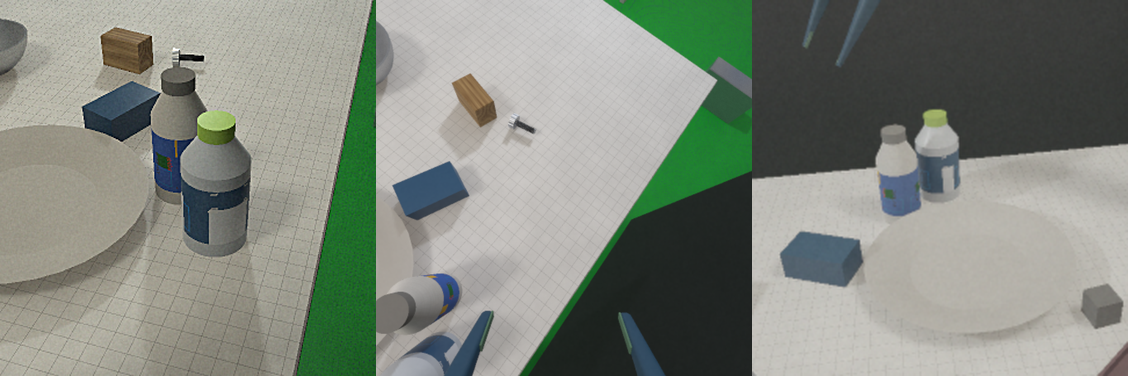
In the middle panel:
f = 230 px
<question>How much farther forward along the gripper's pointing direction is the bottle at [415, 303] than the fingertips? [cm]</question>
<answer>Roughly 5.3 cm</answer>
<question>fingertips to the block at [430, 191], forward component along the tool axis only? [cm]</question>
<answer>Roughly 18.4 cm</answer>
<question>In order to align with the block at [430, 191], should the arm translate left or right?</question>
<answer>Left</answer>
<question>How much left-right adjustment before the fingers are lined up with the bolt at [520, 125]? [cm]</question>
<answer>Left: 6.0 cm</answer>
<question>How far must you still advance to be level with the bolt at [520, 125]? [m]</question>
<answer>Roughly 0.279 m</answer>
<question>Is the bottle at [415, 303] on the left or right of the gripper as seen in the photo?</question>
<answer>Left</answer>
